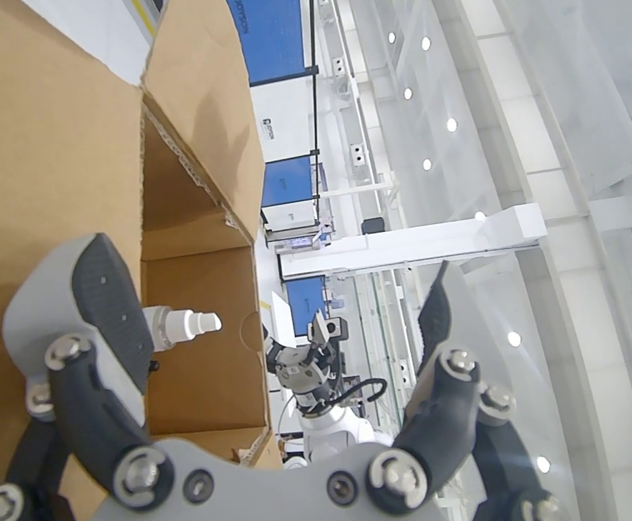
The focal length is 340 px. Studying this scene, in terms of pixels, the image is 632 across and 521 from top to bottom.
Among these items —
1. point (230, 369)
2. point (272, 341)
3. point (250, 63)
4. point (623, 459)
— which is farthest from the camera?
point (623, 459)

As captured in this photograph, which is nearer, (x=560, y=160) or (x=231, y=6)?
(x=231, y=6)

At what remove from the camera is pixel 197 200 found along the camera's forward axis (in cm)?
28.7

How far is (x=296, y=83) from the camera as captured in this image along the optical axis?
9.903 ft

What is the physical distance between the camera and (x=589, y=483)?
478.3 centimetres

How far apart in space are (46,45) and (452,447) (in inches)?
7.26

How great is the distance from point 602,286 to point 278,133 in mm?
4355

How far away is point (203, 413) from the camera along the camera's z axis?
1.249 feet

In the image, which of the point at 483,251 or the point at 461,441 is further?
the point at 483,251

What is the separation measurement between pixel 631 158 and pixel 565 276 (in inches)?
59.55

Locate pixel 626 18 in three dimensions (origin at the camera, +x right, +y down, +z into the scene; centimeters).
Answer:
(321.5, -248.2, 343.7)

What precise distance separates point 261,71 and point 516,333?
16.946ft

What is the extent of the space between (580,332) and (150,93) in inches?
215.25

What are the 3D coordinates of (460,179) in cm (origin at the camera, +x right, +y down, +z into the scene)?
(223.2, -127.0, 558.1)

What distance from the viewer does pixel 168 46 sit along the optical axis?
0.18m

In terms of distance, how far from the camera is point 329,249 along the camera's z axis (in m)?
6.18

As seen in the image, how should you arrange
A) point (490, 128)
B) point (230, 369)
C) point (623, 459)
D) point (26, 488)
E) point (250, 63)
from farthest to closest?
point (490, 128) → point (623, 459) → point (250, 63) → point (230, 369) → point (26, 488)

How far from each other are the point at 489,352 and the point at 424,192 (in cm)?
659.3

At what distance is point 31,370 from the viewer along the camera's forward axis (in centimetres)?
7.2

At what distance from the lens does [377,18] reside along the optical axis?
21.897ft

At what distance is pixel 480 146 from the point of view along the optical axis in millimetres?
5363

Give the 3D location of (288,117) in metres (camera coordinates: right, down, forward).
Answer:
(-0.272, -1.480, 3.458)

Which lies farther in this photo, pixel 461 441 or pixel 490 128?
pixel 490 128
